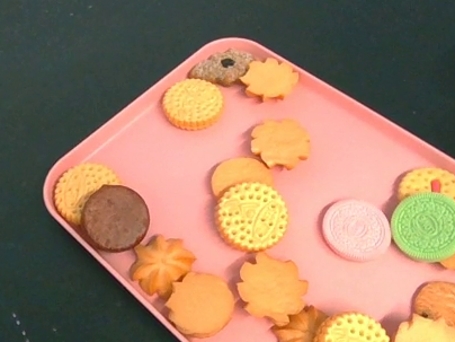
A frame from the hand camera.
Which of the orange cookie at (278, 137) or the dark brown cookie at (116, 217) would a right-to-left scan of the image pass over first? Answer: the orange cookie
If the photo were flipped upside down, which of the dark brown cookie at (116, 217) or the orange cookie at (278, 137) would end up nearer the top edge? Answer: the dark brown cookie
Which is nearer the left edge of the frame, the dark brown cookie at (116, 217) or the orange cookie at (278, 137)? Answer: the dark brown cookie
